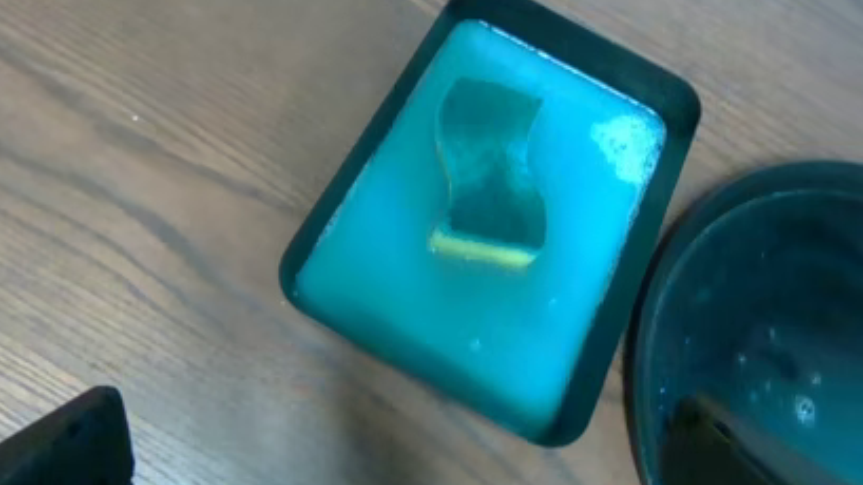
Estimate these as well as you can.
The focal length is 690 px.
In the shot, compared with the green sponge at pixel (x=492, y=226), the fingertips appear lower.
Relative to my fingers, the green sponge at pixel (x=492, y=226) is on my right.
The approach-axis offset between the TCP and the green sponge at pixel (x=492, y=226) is 29.0 centimeters.
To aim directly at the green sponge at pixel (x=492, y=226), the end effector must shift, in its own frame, down.
